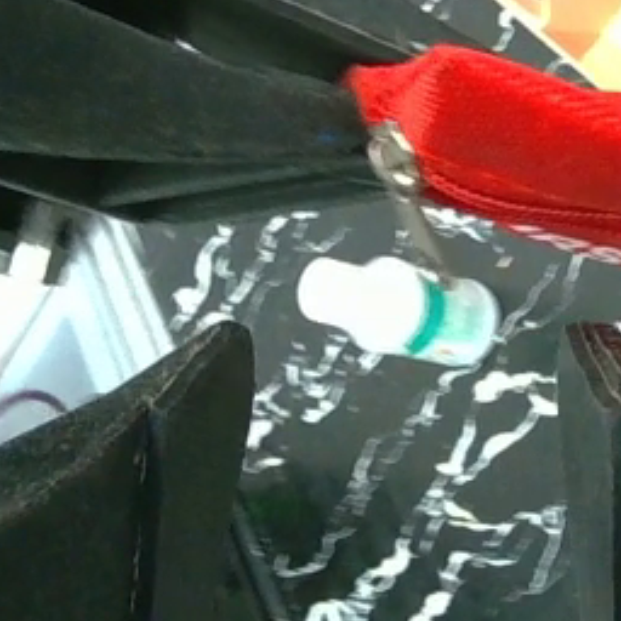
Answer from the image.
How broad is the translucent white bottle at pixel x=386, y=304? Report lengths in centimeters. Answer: approx. 4.2 centimeters
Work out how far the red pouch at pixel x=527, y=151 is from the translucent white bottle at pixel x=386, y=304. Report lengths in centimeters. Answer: approx. 32.2 centimeters
